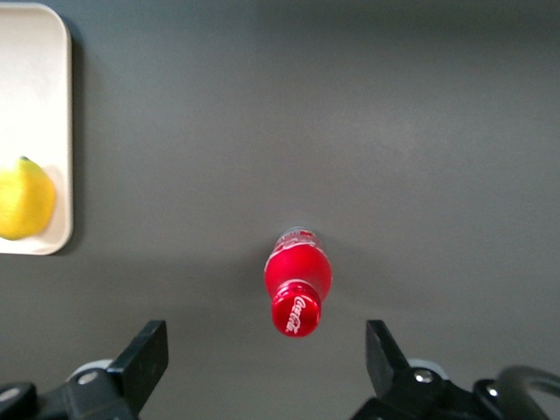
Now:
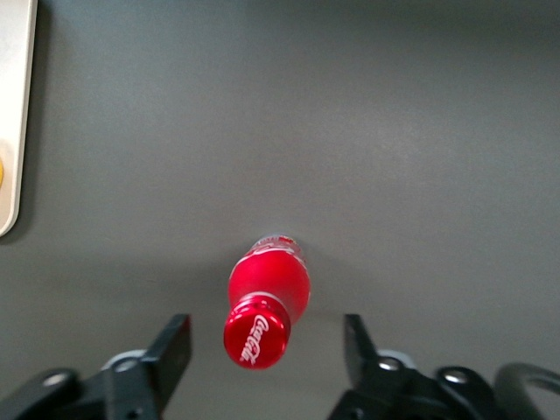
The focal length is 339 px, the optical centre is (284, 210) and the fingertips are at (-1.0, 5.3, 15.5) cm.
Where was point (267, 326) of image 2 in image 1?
[304, 304]
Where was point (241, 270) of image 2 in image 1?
[274, 263]
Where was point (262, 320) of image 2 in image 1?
[300, 300]
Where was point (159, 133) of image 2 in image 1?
[186, 147]
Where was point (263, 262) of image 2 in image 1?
[293, 255]
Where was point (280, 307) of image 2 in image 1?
[312, 290]
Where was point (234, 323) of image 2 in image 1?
[278, 304]
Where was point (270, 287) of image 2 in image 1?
[302, 275]
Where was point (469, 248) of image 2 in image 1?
[469, 228]
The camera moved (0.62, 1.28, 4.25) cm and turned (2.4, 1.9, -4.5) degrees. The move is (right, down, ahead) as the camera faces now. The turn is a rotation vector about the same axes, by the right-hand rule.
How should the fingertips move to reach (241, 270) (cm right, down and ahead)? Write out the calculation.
Match in image 1: (274, 263)
Lens distortion: small
Corrected for the turn = (274, 263) rotated by (-2.4, -1.9, 4.5) degrees = (258, 276)
Disparity in x = 258 - 241 = 17 px
Pixels from centre = 258 - 284 = -26 px
Depth = (focal length * move right - pixels from centre * move ahead) / disparity = (339 * 0.62 - (-26) * 4.25) / 17 = (210.18 - (-110.5)) / 17 = 320.68 / 17 = 18.9 cm
Right of the camera = (x - centre x) * depth / focal length = (241 - 284) * 18.9 / 339 = -2.4 cm
Down from the camera = (y - centre y) * depth / focal length = (270 - 210) * 18.9 / 339 = 3.3 cm
Offset = (right, down, depth) - fingertips = (-2.4, 3.3, 18.9) - (-1.0, 5.3, 15.5) = (-1.4, -2.0, 3.4) cm
Between the fingers? no
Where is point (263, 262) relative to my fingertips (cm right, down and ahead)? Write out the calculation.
Match in image 1: (293, 255)
Lens distortion: small, but the parallax is too slight for a reliable depth
Estimated depth ≈ 19.0 cm
Right of the camera = (x - centre x) * depth / focal length = (263 - 284) * 19.0 / 339 = -1.2 cm
Down from the camera = (y - centre y) * depth / focal length = (262 - 210) * 19.0 / 339 = 2.9 cm
Offset = (right, down, depth) - fingertips = (-1.2, 2.9, 19.0) - (-1.0, 5.3, 15.5) = (-0.2, -2.4, 3.5) cm
Between the fingers? no
